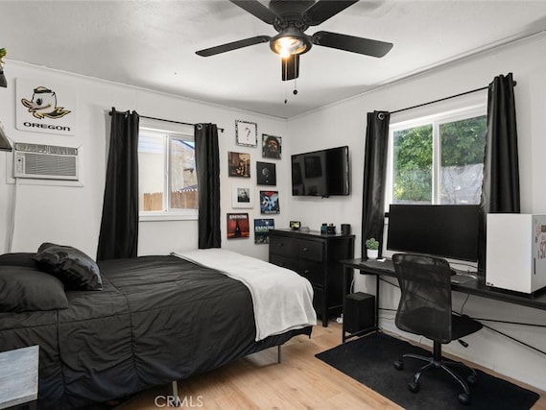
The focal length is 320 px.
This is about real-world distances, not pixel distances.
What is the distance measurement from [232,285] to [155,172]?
6.73 ft

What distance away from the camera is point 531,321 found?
250 centimetres

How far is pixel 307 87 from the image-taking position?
11.7 ft

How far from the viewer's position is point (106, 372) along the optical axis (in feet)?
5.69

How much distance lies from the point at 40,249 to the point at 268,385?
2.01 m

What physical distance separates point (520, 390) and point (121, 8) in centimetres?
386

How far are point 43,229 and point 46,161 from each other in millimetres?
654

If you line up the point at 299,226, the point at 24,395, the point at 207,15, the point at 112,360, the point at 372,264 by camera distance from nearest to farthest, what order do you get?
the point at 24,395 → the point at 112,360 → the point at 207,15 → the point at 372,264 → the point at 299,226

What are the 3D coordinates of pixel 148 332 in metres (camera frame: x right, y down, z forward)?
(-0.75, 0.77, 1.88)

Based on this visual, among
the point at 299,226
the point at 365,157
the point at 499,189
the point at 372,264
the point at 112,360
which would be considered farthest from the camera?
the point at 299,226

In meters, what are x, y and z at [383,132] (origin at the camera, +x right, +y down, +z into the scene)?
(1.19, -0.78, 3.47)

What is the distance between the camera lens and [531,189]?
2.55 meters

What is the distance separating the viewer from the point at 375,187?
11.5 ft

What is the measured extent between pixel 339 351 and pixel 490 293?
52.9 inches

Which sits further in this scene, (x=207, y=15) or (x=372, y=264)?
(x=372, y=264)

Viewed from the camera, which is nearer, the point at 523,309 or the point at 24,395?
the point at 24,395

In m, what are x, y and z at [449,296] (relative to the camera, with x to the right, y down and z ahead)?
(1.21, 0.63, 2.23)

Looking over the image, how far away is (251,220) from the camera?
14.6 ft

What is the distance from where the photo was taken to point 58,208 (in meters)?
3.03

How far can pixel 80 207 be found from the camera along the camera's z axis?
3.15 meters

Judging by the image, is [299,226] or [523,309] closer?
[523,309]

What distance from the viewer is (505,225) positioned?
2.22 metres

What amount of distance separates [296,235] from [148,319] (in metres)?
2.30
